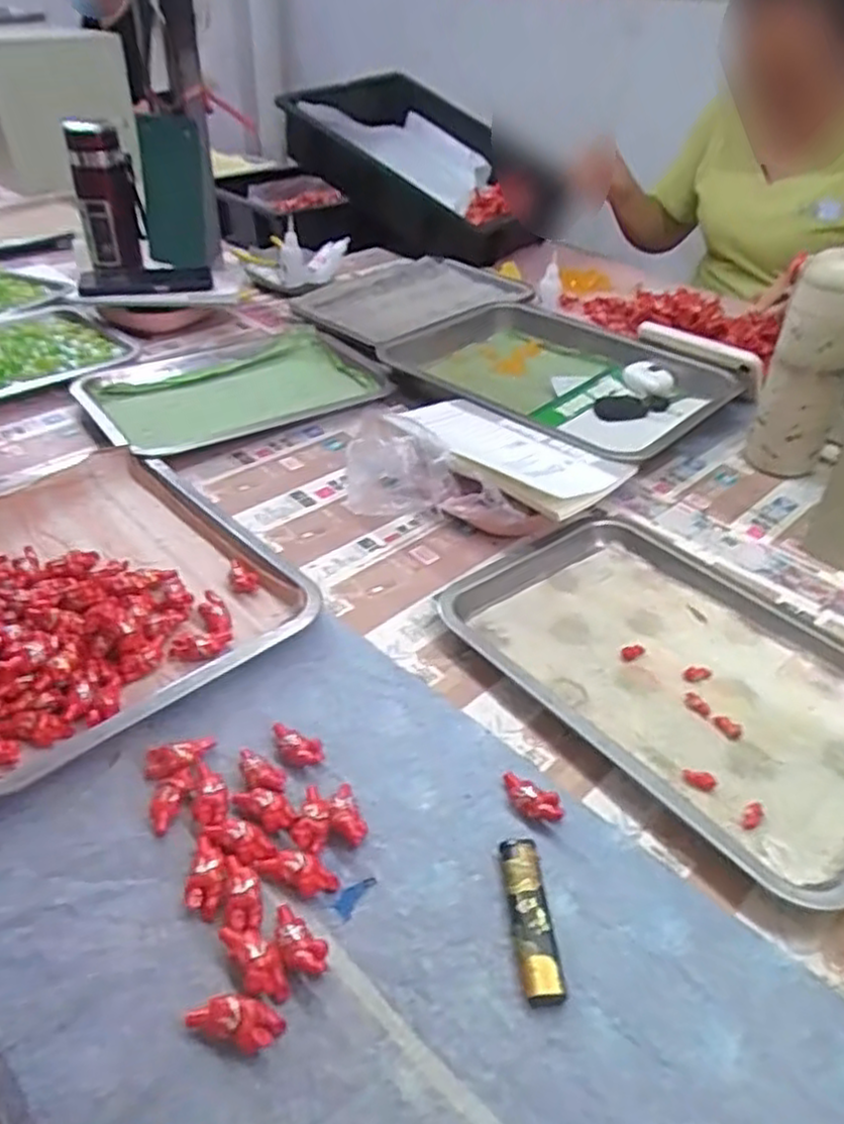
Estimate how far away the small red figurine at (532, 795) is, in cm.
42.9
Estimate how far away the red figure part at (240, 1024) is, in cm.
33.0
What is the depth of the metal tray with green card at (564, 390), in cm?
86.5
